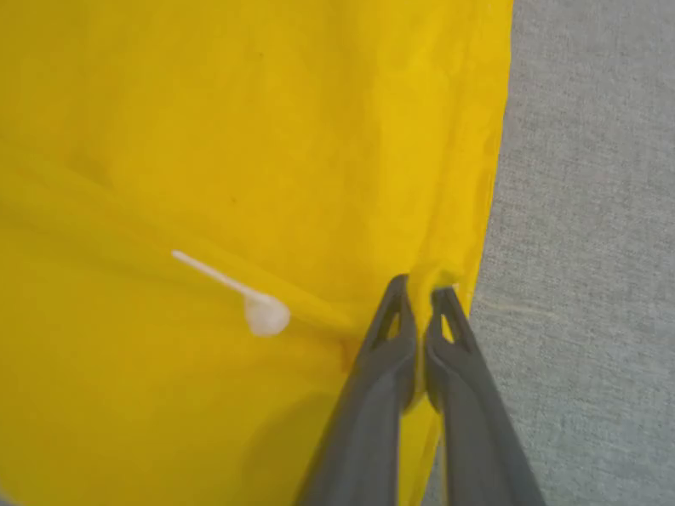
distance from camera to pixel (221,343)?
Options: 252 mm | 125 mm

125 mm

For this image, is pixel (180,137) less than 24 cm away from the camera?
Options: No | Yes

Yes

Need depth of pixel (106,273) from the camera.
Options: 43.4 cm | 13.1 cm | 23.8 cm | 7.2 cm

13.1 cm

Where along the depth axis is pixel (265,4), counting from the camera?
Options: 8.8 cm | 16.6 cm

16.6 cm

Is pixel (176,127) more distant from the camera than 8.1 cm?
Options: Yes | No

Yes

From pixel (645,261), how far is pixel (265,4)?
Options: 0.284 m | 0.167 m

0.167 m

